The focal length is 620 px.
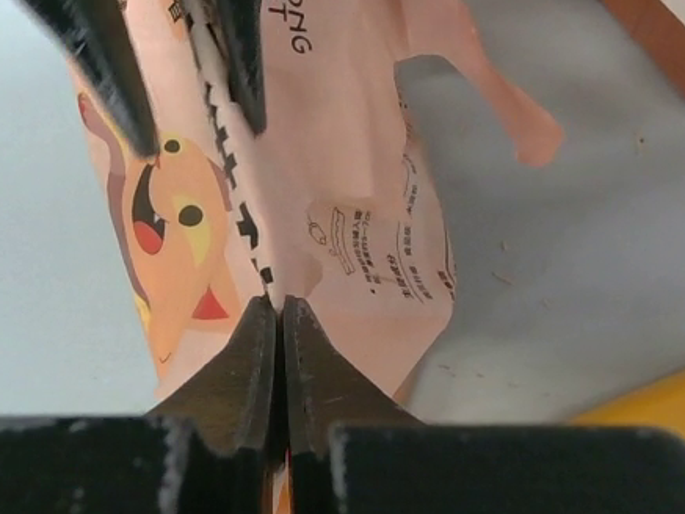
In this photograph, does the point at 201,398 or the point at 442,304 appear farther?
the point at 442,304

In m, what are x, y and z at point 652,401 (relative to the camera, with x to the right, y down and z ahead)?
(0.123, 0.058, 0.256)

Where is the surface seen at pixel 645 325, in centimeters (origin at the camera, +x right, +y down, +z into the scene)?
(13.4, 3.0, 28.6)

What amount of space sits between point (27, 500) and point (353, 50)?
0.185 meters

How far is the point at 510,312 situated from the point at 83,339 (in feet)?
0.706

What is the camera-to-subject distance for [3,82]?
34.6 centimetres

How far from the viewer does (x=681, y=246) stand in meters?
0.291

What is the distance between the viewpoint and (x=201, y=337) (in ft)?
0.609

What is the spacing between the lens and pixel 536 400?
28.5cm

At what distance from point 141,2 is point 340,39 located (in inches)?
2.48

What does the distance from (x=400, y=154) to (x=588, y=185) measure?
12.6cm

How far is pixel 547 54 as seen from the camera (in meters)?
0.315

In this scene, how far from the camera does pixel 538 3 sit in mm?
320

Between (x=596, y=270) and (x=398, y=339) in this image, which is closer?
(x=398, y=339)

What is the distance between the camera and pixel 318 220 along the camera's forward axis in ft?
0.568

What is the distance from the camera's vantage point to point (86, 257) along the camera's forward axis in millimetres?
321

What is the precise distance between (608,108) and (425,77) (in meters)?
0.089

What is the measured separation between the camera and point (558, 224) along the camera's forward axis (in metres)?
0.299

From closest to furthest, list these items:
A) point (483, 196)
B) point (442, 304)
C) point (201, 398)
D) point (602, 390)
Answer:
1. point (201, 398)
2. point (442, 304)
3. point (602, 390)
4. point (483, 196)

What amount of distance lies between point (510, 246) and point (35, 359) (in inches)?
9.85

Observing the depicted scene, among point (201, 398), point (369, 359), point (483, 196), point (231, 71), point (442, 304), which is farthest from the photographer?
point (483, 196)

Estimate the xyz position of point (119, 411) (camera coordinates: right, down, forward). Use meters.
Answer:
(-0.114, 0.079, 0.306)
